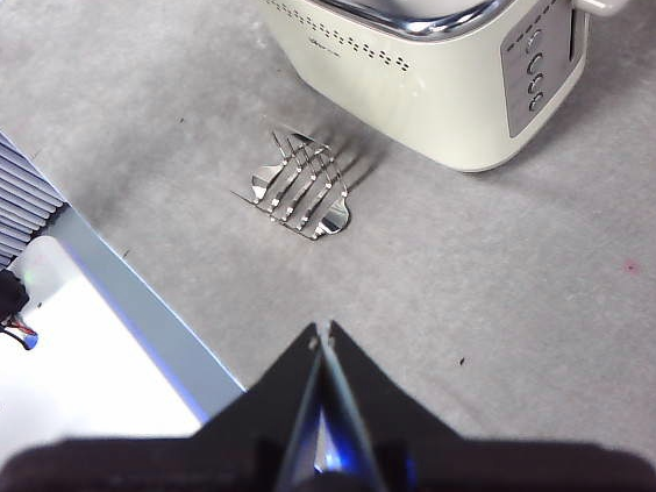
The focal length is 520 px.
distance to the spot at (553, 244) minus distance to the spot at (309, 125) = -120 millimetres
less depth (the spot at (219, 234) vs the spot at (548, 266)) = the spot at (548, 266)
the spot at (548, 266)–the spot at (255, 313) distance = 242 millimetres
